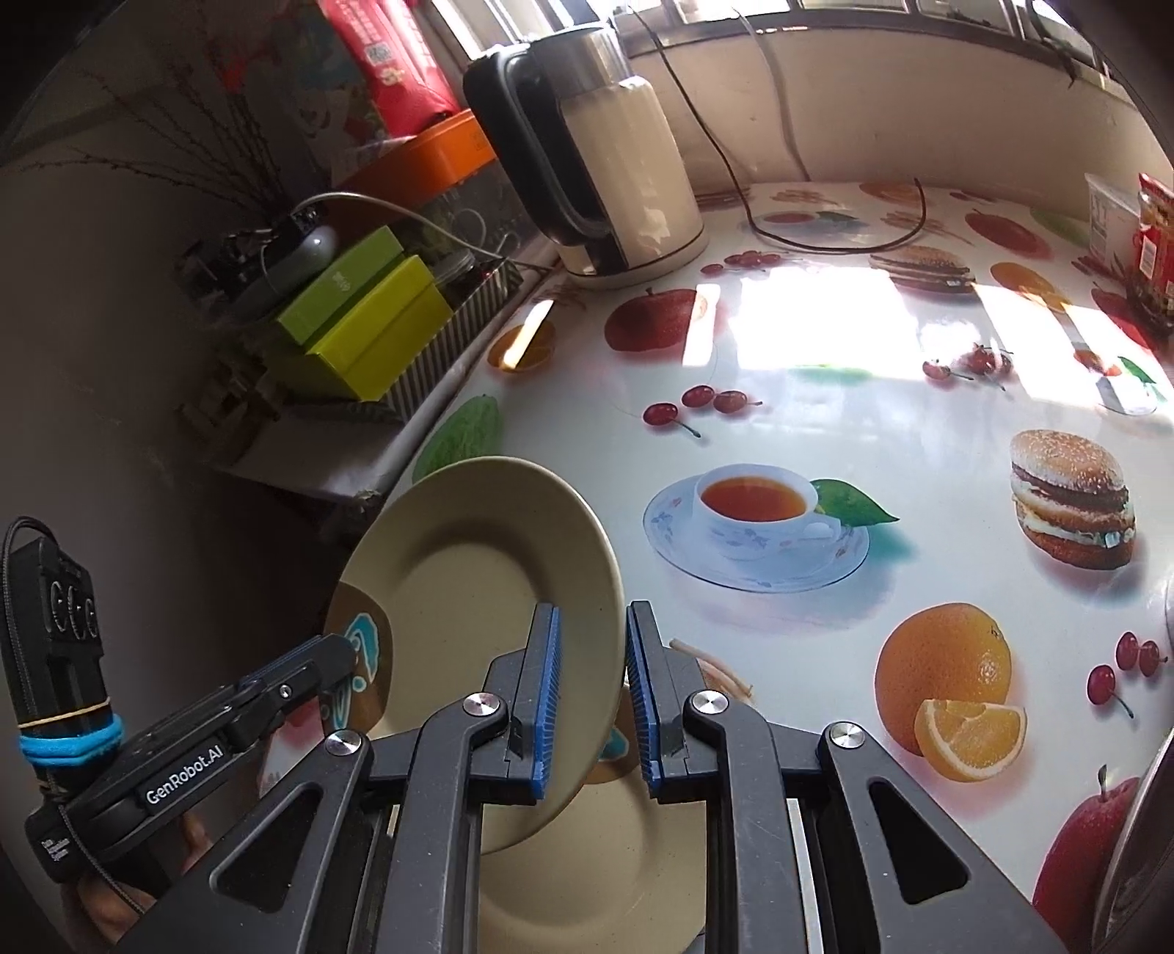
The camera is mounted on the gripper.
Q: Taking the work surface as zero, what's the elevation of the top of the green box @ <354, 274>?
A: 13.5 cm
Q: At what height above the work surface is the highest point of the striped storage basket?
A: 2.8 cm
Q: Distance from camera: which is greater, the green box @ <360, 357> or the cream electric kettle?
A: the green box
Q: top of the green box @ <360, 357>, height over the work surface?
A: 9.2 cm
